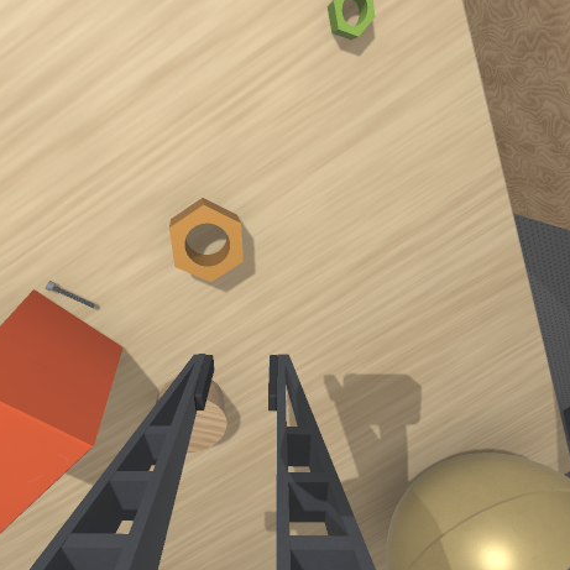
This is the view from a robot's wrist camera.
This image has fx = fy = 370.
Checking the nut at (200, 261) against the bowl at (487, 543), the farther from the camera turns out to be the bowl.
Between the block at (16, 418) and the bolt at (74, 297), the one that lies farther from the camera is the bolt.
From the viewpoint of this photo, the point at (223, 251) is 18.5cm away.
Along the camera's viewing axis, the point at (378, 226) is 20.6cm out.
The real-world distance between the bowl at (487, 543) and the bolt at (74, 297) is approximately 39.6cm.
Relative to the camera, the point at (409, 335) sits at a depth of 24.2cm.
The Euclidean distance from the point at (287, 299) to the block at (16, 418) measures 13.4cm.
Looking at the point at (287, 299) and the point at (456, 409), what sits nearer the lens is the point at (287, 299).
